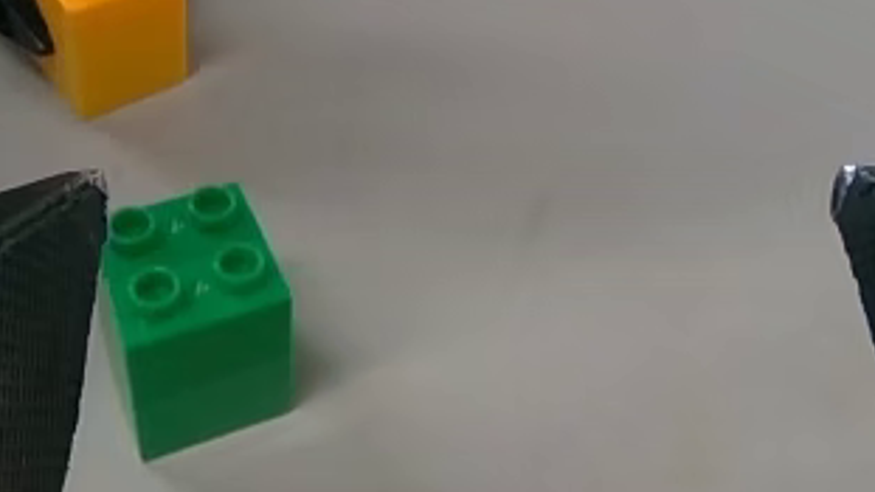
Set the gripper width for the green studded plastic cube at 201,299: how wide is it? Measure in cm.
3.0 centimetres.

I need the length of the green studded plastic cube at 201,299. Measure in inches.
1.7 inches.

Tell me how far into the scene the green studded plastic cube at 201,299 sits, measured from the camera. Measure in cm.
19.0 centimetres.

